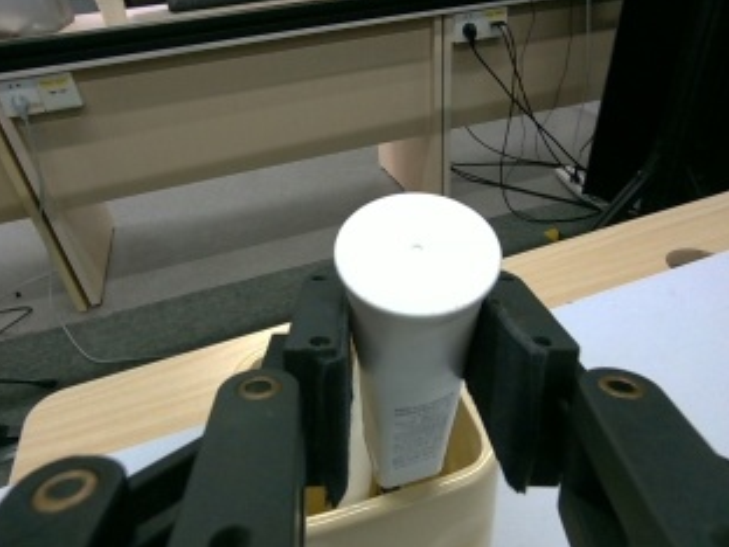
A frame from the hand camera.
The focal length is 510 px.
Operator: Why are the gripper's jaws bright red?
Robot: The gripper's jaws are black, not bright red.
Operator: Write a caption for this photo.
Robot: A black gripper holds a white tube-like container over a cream bin on a wooden table.
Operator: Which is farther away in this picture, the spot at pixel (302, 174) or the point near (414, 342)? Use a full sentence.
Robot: Comparing how far the spot at pixel (302, 174) and the point near (414, 342) are from the camera, the farther is the spot at pixel (302, 174).
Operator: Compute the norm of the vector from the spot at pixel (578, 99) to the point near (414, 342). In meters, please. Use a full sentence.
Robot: A straight line from the spot at pixel (578, 99) to the point near (414, 342) would be 1.879 m long.
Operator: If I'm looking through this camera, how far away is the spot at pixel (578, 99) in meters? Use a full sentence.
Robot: The depth of the spot at pixel (578, 99) is 1.715 m.
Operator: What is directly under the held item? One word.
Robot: Container
